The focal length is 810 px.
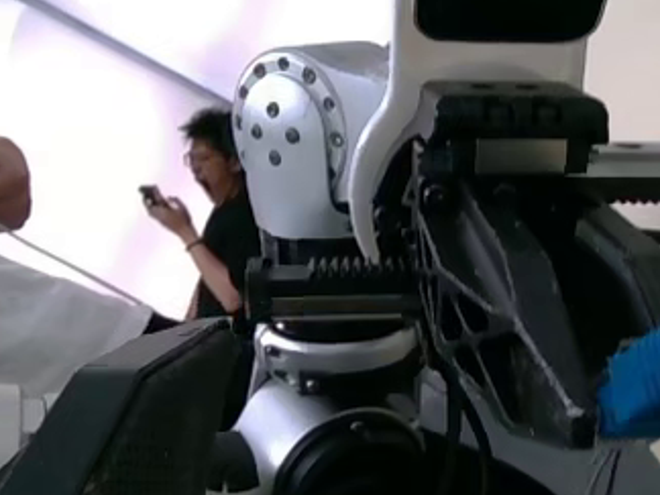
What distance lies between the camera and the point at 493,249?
0.13 m

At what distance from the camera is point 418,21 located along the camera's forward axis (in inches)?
6.28

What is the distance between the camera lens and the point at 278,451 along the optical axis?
29.7cm

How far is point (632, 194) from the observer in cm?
17.1

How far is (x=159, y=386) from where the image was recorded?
0.259 ft

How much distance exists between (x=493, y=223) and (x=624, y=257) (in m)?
0.03

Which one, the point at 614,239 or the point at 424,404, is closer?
the point at 614,239

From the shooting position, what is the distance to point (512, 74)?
171 mm

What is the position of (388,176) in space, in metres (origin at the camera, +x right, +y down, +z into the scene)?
(0.014, -0.017, 0.189)

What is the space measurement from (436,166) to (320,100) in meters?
0.12

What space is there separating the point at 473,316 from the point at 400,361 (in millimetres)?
183

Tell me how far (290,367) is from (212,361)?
0.696 feet

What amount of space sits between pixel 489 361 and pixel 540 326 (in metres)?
0.02

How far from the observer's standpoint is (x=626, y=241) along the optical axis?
0.417 ft

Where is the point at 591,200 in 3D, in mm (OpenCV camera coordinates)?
(51, -9, 152)

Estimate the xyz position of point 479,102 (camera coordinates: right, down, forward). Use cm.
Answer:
(3.0, -2.9, 15.8)

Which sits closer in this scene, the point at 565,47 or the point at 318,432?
the point at 565,47

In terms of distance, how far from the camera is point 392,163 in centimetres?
18.7

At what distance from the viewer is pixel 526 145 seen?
0.16 meters
